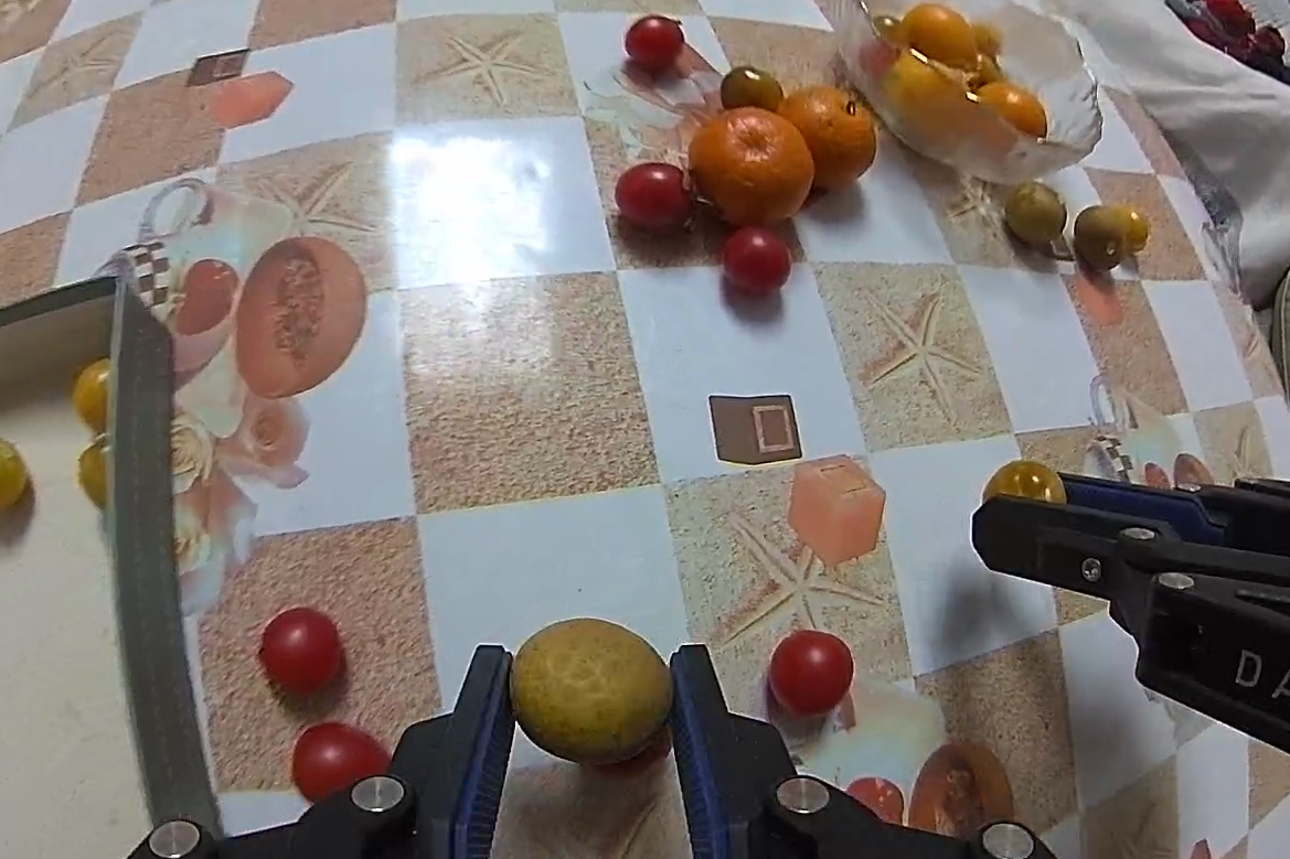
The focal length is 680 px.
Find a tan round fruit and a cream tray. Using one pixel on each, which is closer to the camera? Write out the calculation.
Tan round fruit: at (587, 705), depth ≈ 10.3 cm
Cream tray: at (34, 731), depth ≈ 13.2 cm
Depths: 10.3 < 13.2
Answer: tan round fruit
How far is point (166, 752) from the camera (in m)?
0.12
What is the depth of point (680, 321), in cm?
19.0
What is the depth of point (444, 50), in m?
0.21
